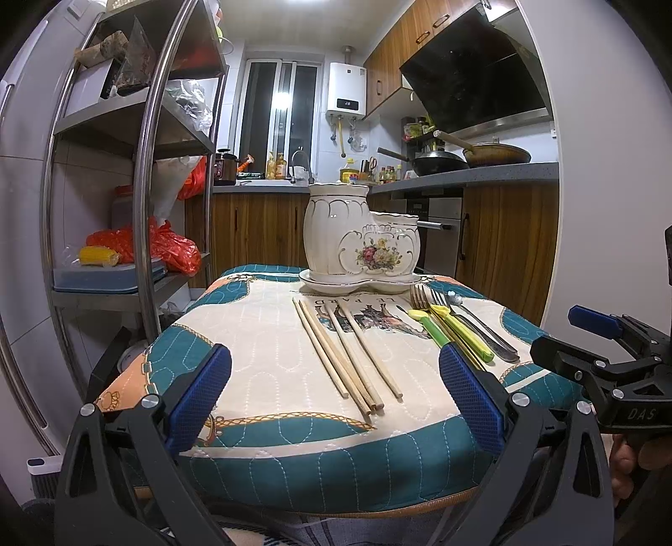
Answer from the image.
how far away is the spot at (388, 64) from the camera in this shot
Answer in a sentence.
Its depth is about 1464 millimetres.
Could you estimate how far the spot at (226, 91) is from the camera? Tell me briefly.
Roughly 1692 millimetres.
I wonder if the spot at (337, 187) is further away from the camera than the spot at (298, 128).
No
